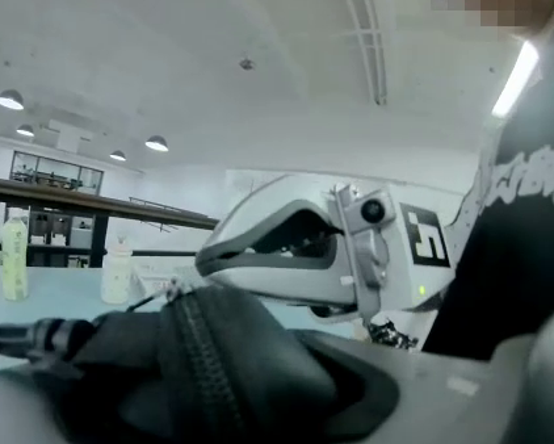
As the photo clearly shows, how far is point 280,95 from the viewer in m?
3.67

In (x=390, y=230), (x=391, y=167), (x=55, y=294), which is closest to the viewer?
(x=390, y=230)

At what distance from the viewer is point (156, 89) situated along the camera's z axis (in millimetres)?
3348

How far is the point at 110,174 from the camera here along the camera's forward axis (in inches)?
217.70

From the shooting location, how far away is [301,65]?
2.83 meters

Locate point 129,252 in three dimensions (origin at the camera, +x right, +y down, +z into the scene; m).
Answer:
(-0.395, 0.082, 0.433)

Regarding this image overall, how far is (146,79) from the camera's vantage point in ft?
9.74

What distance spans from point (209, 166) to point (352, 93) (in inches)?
138.78

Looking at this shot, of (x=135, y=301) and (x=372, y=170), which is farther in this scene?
(x=372, y=170)

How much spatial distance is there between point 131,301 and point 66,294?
7.57 inches

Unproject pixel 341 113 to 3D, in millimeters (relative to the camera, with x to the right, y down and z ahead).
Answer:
(1243, -1963, 3445)

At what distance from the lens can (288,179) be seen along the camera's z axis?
14.9 cm

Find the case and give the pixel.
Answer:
[197,351]

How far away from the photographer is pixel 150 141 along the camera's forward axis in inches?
145.21

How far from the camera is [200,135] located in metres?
4.76

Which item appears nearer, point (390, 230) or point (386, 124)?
point (390, 230)

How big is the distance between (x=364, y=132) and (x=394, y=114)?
2.033 ft

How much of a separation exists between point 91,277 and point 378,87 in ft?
12.91
